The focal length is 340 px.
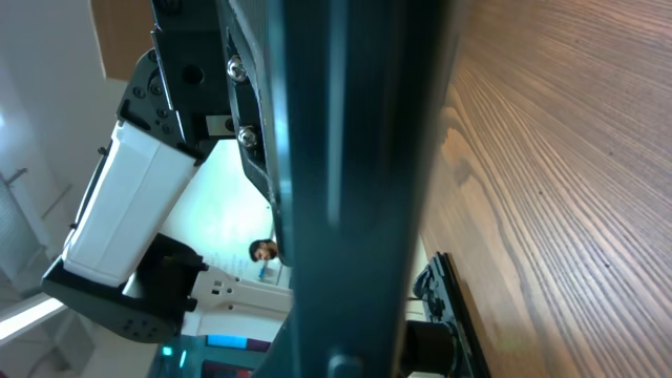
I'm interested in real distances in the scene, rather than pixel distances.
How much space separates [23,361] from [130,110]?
12.776ft

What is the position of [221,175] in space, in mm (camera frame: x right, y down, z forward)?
(-877, -96, 2672)

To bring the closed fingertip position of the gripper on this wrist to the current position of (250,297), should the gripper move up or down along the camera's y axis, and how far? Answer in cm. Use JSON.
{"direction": "down", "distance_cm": 8.2}

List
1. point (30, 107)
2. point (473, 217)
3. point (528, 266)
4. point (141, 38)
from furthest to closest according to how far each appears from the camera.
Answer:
point (30, 107) > point (141, 38) > point (473, 217) > point (528, 266)

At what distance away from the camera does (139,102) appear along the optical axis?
20.2 cm

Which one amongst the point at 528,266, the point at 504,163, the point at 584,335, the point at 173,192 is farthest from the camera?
the point at 504,163

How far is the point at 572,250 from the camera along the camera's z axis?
0.324 m

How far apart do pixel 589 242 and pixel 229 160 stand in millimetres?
2528

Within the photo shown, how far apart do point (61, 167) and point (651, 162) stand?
3285mm

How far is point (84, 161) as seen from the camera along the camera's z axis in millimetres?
2536

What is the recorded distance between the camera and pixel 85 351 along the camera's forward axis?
3339mm

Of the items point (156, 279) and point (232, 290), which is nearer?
point (156, 279)

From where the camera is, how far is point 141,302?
0.307 m

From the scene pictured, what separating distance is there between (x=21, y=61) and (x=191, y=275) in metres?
2.702

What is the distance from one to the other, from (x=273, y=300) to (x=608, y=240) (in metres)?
0.322

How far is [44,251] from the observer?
110.75 inches

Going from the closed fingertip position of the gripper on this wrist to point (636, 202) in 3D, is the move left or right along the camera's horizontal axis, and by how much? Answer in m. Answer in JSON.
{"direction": "right", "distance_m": 0.248}

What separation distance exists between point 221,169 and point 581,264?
8.474 feet

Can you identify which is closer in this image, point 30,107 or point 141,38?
point 141,38

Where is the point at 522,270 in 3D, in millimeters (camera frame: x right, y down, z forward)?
(214, 93, 383)

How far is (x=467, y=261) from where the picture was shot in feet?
1.592

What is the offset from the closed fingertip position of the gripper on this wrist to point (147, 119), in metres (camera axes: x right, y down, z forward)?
(-0.114, -0.077, 0.114)

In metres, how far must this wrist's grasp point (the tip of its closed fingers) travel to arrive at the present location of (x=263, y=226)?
2.937

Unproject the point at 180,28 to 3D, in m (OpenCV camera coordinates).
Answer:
(-0.050, -0.052, 0.110)

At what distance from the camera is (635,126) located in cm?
28.6

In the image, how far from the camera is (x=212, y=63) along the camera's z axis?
118mm
